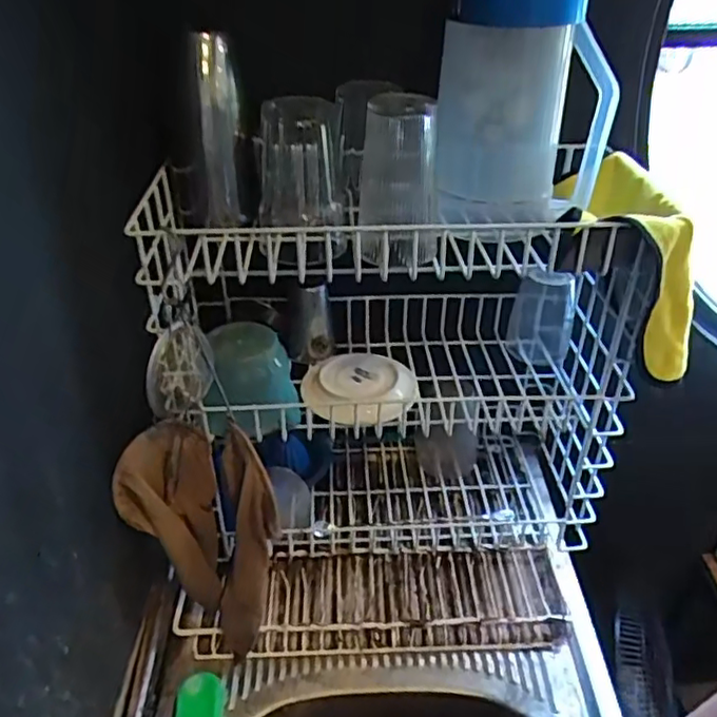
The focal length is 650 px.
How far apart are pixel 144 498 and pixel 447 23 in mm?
523

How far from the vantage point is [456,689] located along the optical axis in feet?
2.27

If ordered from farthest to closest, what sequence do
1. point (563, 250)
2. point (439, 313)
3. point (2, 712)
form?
point (439, 313) > point (563, 250) > point (2, 712)

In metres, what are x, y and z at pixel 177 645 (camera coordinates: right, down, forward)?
(-0.199, 0.316, 0.712)

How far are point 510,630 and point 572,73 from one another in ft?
1.93

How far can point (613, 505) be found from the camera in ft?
3.77

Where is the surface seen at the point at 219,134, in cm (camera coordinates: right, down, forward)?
(-13.8, -22.3, 64.4)

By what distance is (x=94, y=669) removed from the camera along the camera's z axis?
54.3 centimetres

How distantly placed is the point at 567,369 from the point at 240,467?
44.9 centimetres

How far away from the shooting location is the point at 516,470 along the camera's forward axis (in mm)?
914

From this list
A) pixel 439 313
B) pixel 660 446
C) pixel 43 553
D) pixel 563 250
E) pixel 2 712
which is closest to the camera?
pixel 2 712

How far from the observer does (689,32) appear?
0.76 meters

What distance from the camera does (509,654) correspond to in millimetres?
718

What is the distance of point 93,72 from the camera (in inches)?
24.53

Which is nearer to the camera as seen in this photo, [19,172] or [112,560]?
[112,560]

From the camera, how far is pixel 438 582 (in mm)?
782

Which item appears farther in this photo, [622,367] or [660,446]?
[660,446]

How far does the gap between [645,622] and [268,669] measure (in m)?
0.70

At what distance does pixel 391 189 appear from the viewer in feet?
2.14

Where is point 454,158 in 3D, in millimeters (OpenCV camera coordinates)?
(109, -226, 734)

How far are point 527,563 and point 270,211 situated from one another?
0.52 metres

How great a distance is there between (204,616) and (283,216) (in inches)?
17.87

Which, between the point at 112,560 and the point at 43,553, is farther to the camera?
the point at 112,560
